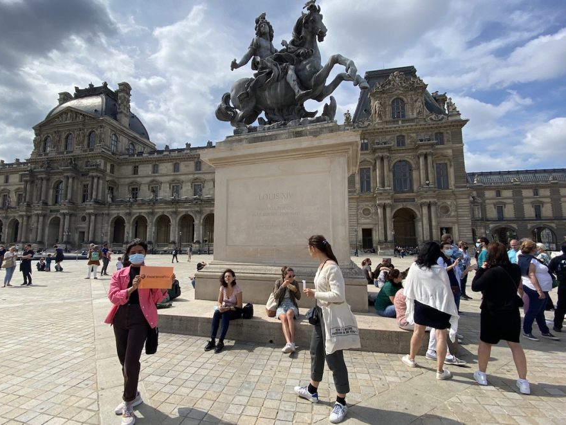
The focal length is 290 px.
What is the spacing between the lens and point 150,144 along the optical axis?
206 feet

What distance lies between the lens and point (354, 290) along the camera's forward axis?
4882 mm

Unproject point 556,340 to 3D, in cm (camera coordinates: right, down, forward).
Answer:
(465, 218, 506)

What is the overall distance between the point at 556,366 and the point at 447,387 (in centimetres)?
200

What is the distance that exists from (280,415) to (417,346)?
6.37 ft

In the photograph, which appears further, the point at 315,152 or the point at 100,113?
the point at 100,113

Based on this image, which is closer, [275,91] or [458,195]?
[275,91]

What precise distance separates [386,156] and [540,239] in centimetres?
5074

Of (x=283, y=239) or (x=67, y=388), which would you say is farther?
(x=283, y=239)

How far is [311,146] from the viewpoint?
5.29 metres

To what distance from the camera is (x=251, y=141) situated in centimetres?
589

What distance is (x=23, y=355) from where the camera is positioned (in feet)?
13.1

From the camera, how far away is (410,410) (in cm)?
269

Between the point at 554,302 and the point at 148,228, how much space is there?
48070mm

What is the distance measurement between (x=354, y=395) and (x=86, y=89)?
72.2 meters

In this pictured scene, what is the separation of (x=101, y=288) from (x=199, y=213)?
36.3 meters

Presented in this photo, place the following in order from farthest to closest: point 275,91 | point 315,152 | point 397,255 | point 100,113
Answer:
point 100,113
point 397,255
point 275,91
point 315,152

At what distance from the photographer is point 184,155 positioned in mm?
50637

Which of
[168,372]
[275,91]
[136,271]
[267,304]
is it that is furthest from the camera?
[275,91]

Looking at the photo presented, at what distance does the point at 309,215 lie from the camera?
527cm

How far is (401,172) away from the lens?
3969 cm

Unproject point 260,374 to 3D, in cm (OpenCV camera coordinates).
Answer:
(-26, 188, 340)

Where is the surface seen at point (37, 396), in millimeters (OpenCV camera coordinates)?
(-2482, 1863, 2920)
